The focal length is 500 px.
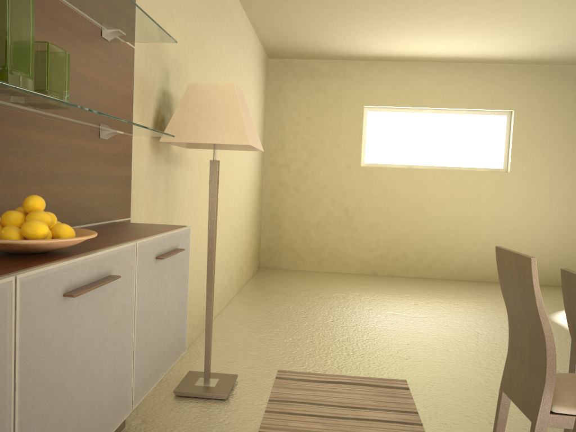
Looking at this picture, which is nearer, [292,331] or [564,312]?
[292,331]

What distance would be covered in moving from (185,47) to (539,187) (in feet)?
18.0

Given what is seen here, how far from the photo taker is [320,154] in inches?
278

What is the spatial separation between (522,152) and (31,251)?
6.84m

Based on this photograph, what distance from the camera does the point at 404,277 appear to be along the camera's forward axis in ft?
23.1

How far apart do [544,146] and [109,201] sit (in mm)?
6328

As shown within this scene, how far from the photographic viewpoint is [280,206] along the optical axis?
23.5 feet

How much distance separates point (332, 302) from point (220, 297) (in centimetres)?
127

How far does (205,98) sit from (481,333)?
10.6 feet

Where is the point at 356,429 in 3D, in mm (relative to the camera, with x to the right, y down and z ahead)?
(353, 1095, 2558)

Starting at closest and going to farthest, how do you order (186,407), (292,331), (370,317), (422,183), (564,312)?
1. (186,407)
2. (292,331)
3. (370,317)
4. (564,312)
5. (422,183)

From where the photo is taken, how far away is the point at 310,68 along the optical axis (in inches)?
276

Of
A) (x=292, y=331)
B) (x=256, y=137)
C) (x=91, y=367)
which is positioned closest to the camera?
(x=91, y=367)

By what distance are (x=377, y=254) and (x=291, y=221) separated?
130cm

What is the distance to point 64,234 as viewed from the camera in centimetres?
126

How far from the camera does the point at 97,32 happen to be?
6.53 feet

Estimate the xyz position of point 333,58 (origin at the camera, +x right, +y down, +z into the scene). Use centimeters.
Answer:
(63, -217, 689)

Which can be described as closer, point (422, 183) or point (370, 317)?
point (370, 317)

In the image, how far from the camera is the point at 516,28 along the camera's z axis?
529 centimetres

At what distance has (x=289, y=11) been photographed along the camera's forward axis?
16.7 ft

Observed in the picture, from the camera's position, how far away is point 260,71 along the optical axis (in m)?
6.39

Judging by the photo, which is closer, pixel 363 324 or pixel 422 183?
pixel 363 324

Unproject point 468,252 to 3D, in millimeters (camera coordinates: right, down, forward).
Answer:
(2511, 505, 6949)
